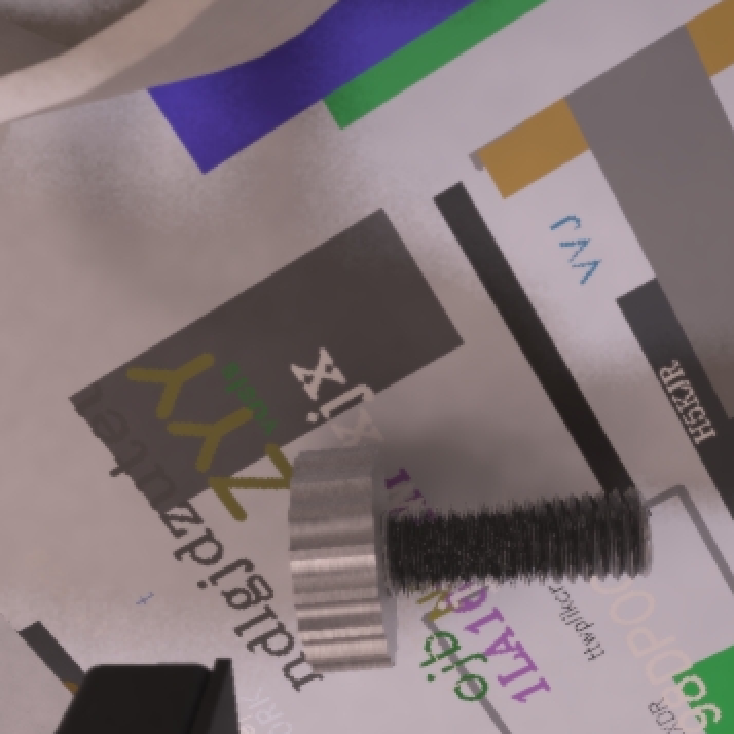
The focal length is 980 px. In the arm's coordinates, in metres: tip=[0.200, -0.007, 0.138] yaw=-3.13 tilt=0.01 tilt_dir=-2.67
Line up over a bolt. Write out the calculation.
Bolt: pixel (387, 554)
Where the gripper would land: (500, 432)
Error right in the image ≈ -0.020 m
Error up in the image ≈ -0.011 m
Image right, in the arm's axes = (cos(yaw), sin(yaw)) = (cos(-3.13), sin(-3.13)) = (-1.000, -0.012)
Image up, in the arm's axes = (-sin(yaw), cos(yaw)) = (0.012, -1.000)
Move = error right × image right + error up × image up = -0.020 × (-1.000, -0.012) + (-0.011) × (0.012, -1.000) = (0.020, 0.011) m
Goal = tip + move = (0.200, -0.007) + (0.020, 0.011) = (0.220, 0.004) m
Distance to move = √(0.020² + 0.011²) = 0.023 m
Lined up to begin with (within 0.02 m)? 0.023 ≥ 0.02, so no
